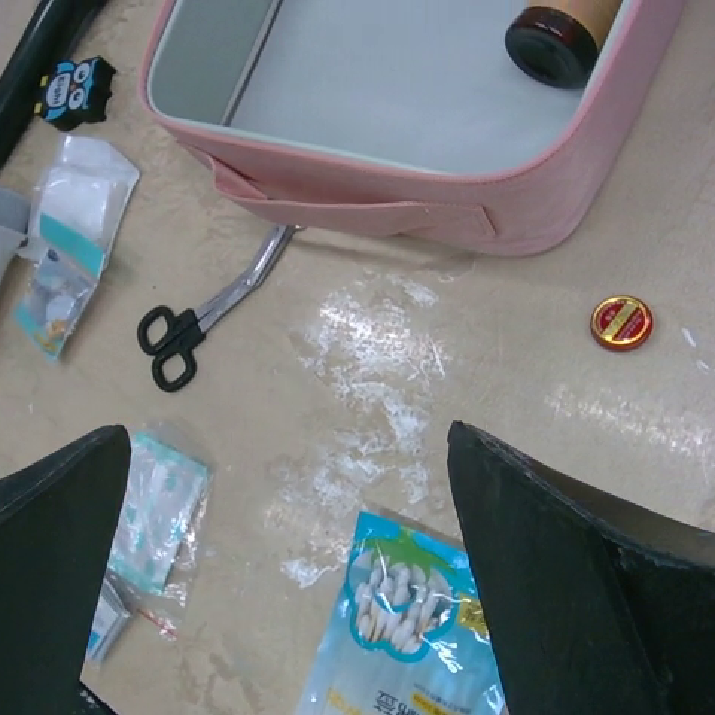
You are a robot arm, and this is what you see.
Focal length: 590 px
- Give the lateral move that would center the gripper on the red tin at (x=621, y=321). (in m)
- Right: 0.156 m
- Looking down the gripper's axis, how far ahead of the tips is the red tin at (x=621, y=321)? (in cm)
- ~10.8 cm
